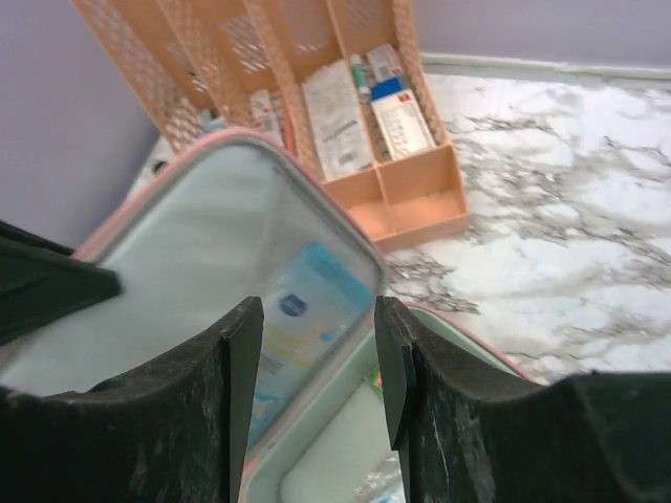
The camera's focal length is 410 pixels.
(1) Measure the surface at <371, 286> to the blue packet @ <309, 309>, straight line. Give it in m. Number only.
Solution: 0.07
(2) Measure the surface at <124, 119> to the surface at <57, 192>, straight line. Give it in m. Number only.
Solution: 0.15
(3) Measure the surface at <186, 22> to the surface at <619, 293>, straight line. Give it in m. Number only.
Solution: 0.55
(4) Measure the surface at <67, 195> to the surface at <421, 256>, straight line. Give it in m. Number only.
Solution: 0.51
(5) Estimate the distance between the camera and the blue packet @ <309, 309>. Give it in m. Number only.
Solution: 0.32
(6) Please compare the surface at <619, 293> and the surface at <371, 286> and say which is nearer to the camera.
Solution: surface at <371, 286>
